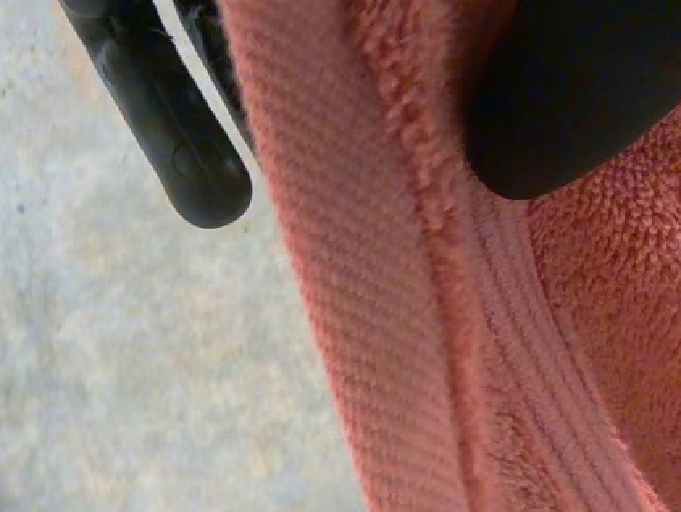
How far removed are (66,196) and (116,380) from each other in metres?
0.190

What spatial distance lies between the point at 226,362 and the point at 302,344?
78mm

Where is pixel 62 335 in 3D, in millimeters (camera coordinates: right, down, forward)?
(-273, 77, 646)

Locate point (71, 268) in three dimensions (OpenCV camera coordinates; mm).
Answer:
(-266, 12, 646)

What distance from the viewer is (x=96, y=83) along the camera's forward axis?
2.116ft

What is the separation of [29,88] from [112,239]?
6.81 inches

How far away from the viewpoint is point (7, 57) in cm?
63.7

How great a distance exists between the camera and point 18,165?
0.640 metres

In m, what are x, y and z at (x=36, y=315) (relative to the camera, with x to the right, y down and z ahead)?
(-0.298, 0.058, 0.644)

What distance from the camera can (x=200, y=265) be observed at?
0.656 metres

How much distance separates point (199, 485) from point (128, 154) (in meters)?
0.340

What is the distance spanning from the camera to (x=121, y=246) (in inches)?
25.56

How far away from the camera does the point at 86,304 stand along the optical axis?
64.7cm

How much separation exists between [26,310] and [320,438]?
318mm

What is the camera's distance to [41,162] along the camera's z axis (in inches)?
25.26

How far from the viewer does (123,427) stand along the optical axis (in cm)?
65.2

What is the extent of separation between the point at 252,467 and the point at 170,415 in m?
0.098

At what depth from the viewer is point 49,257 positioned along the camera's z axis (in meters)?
0.644
